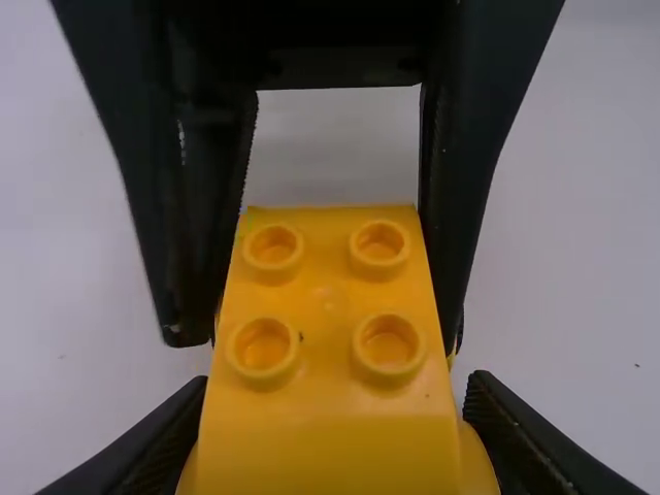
Operator: distance gripper fingertips→the yellow block seen at x=328, y=401 (mm)? Format: JSON
Robot: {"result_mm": 44}
